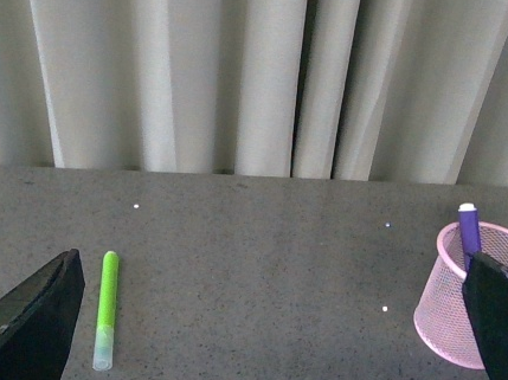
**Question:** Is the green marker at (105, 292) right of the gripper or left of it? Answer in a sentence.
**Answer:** The lateral correction needed for the green marker at (105, 292) is to the left.

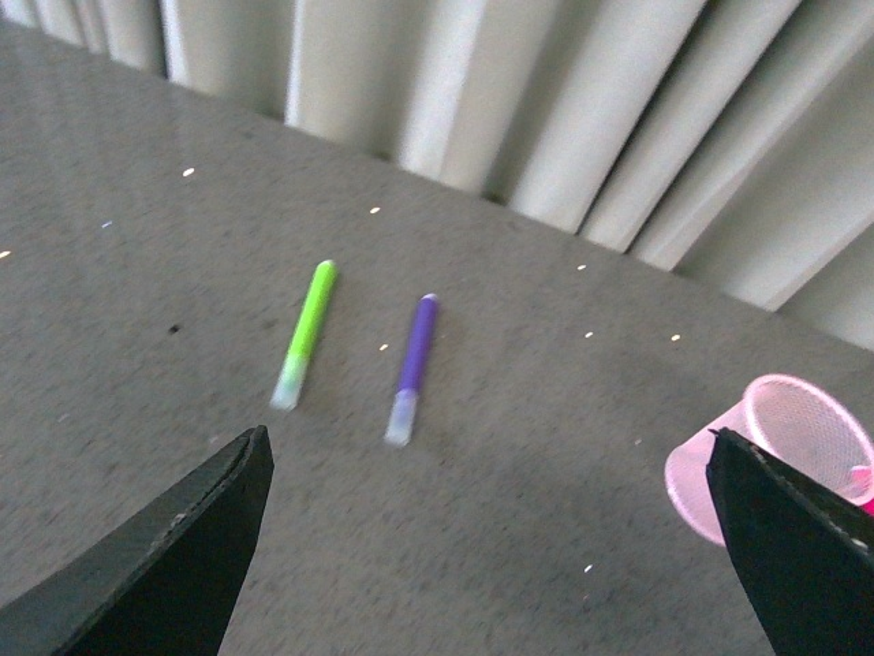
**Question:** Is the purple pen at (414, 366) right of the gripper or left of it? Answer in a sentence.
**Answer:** The lateral correction needed for the purple pen at (414, 366) is to the left.

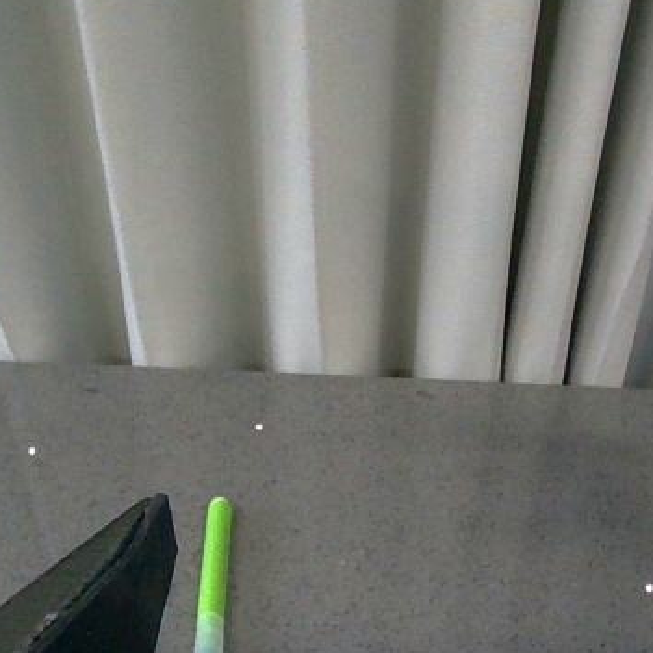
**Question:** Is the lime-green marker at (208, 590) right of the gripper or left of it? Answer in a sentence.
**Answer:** The lateral correction needed for the lime-green marker at (208, 590) is to the left.

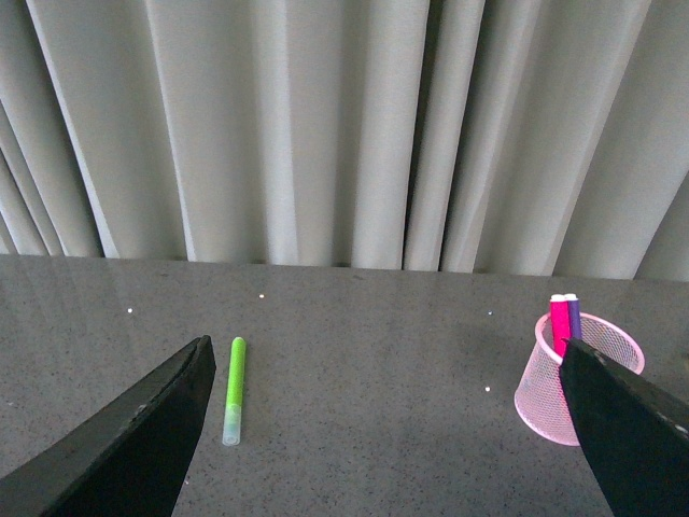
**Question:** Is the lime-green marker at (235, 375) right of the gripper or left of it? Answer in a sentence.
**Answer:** The lateral correction needed for the lime-green marker at (235, 375) is to the left.

